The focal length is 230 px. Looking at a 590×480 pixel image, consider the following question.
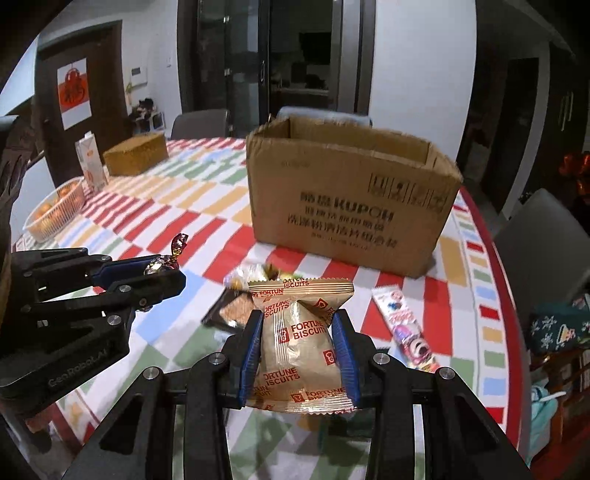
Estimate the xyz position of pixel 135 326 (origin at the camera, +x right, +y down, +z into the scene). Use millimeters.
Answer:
(-197, 87, 214)

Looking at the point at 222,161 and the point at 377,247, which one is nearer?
the point at 377,247

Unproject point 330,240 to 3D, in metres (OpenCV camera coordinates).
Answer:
(0.040, -0.017, 0.274)

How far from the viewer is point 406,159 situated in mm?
299

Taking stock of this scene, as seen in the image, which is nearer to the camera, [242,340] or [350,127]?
[242,340]

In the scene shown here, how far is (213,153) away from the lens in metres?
0.625

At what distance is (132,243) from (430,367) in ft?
1.527

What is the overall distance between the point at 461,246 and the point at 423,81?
1155mm

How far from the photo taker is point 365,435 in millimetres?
140

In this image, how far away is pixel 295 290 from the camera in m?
0.117

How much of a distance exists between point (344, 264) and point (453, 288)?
162 millimetres

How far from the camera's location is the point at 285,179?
0.771ft

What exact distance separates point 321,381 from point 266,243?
9.75 inches

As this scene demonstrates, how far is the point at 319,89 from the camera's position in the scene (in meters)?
2.731

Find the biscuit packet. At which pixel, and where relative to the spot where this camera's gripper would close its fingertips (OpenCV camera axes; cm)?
[298,343], offset (-0.1, 0.3, -3.3)

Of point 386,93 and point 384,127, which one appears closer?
point 386,93

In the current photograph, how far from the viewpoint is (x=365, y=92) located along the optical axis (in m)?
1.038

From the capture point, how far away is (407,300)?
25.3 centimetres
